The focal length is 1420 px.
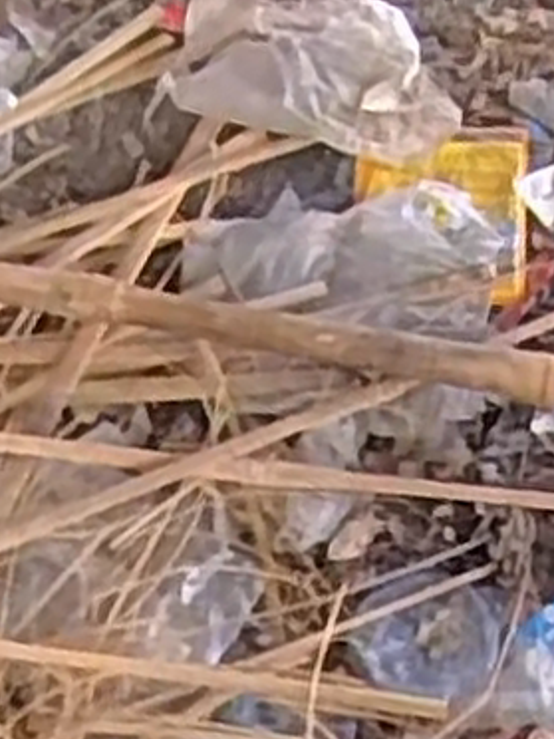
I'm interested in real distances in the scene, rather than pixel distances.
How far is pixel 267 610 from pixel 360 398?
0.152m

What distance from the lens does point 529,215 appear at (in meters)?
1.024

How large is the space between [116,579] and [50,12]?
521mm

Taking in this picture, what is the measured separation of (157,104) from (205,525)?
338mm

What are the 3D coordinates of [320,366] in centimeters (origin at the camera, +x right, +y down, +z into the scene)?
(2.9, -0.2, 94.3)

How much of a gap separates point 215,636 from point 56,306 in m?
0.247

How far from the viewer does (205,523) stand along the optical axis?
2.991 ft

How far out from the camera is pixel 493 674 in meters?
0.846

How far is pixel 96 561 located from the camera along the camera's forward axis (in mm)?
897

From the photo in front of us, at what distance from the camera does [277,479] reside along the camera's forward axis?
2.969 feet

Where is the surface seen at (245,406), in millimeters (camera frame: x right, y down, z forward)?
(-21, 25, 962)

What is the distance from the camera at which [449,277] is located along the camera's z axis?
3.267 ft

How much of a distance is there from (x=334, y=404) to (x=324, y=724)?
208 millimetres

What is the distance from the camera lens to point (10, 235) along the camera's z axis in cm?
100.8

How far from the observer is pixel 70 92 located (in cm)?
110.7

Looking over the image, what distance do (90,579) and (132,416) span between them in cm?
13.3

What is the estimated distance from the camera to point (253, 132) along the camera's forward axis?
104.4cm

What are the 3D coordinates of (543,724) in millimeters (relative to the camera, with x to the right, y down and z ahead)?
(156, 208, 827)
